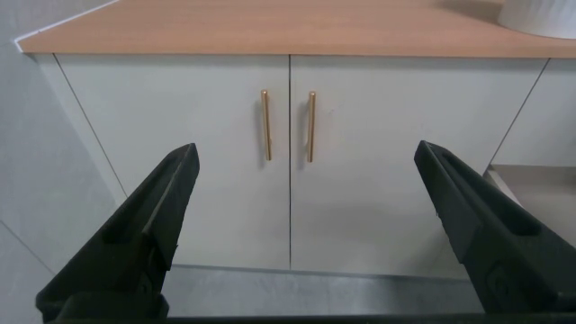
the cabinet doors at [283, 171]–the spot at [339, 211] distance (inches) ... 7.4
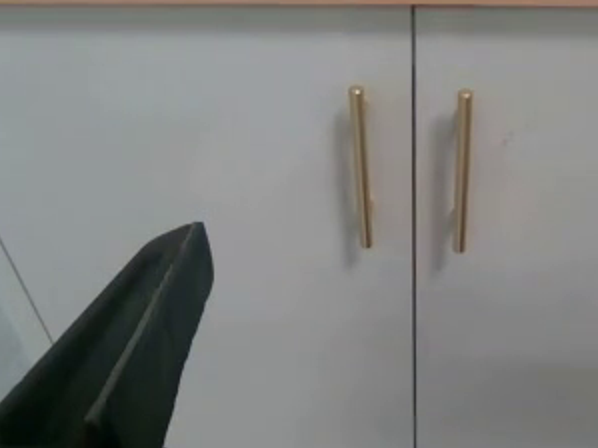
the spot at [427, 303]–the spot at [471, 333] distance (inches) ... 2.5
